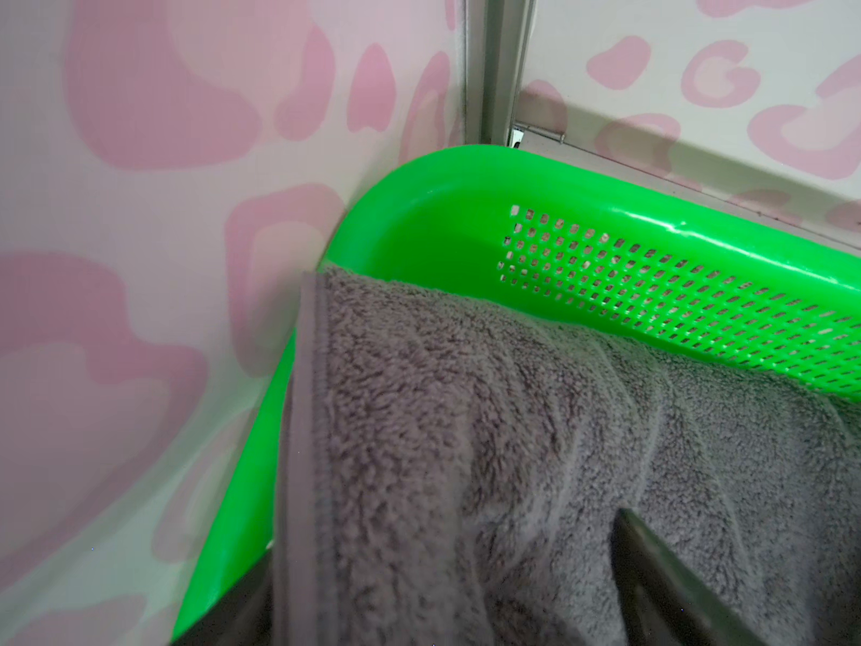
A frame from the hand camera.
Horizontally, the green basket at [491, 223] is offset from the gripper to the right.
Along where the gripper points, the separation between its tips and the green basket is 11.9 cm.
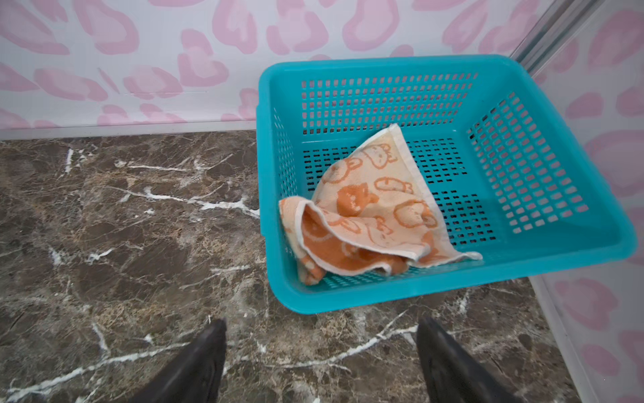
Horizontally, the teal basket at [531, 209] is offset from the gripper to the right.
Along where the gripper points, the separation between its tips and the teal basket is 18.9 cm.
